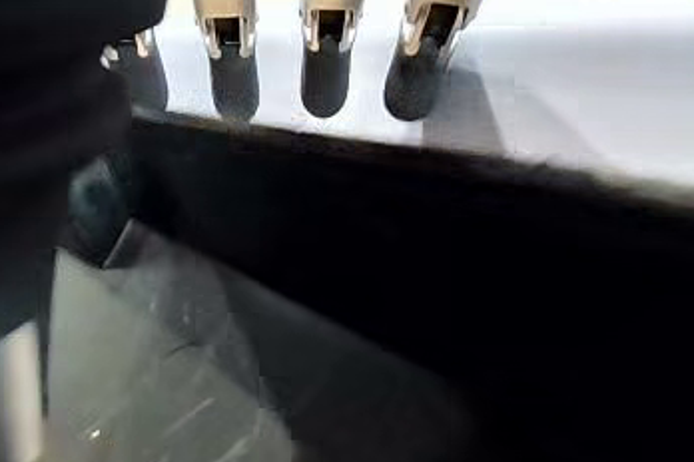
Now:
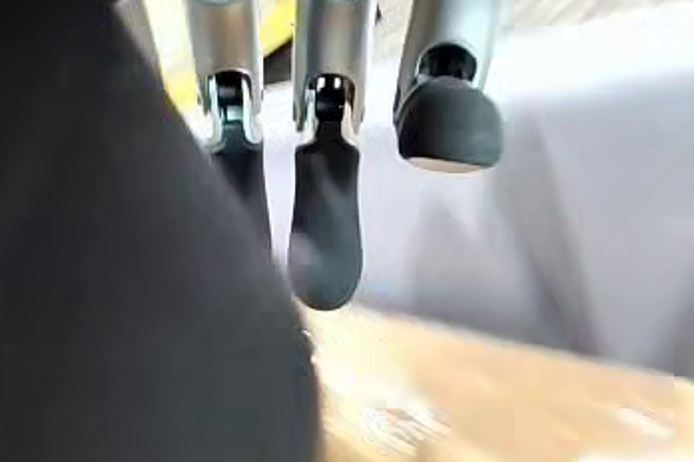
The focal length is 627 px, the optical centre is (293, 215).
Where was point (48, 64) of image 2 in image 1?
on the gripper
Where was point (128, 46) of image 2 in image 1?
on the gripper
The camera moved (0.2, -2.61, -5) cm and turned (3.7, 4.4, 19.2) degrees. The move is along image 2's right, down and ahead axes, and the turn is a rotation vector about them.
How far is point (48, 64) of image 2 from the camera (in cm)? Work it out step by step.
In image 1: it moves with the camera, so can't triangulate
Depth ~ 5.3 cm
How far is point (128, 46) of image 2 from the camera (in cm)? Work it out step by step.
In image 1: it moves with the camera, so can't triangulate
Depth ~ 6.2 cm
